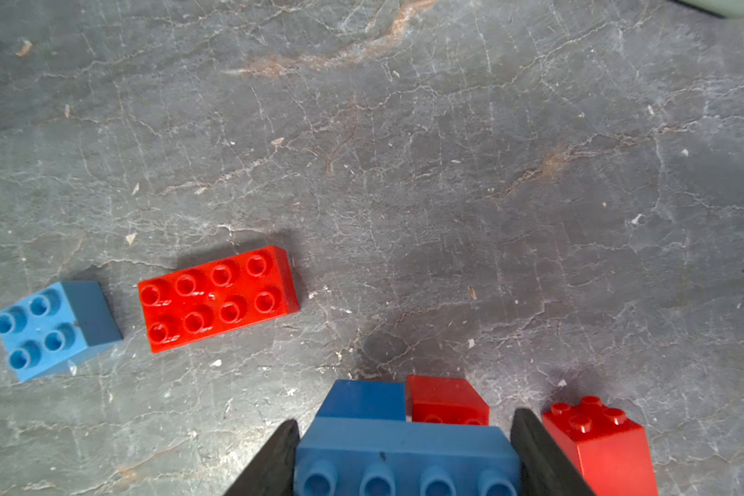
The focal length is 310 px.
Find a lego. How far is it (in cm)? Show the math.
Location: (216, 298)
Edge pixels: (208, 263), (227, 332)
Size in the image = √((227 − 208)² + (332 − 263)²) = 72 px
Actual size ≈ 3.1 cm
Depth = focal length × actual size / size in the image = 310 × 3.1 / 72 = 13.3 cm
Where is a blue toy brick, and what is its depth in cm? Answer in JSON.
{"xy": [405, 478], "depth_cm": 8.3}
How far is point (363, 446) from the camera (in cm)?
8.5
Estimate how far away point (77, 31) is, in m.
0.166
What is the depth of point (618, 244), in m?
0.173
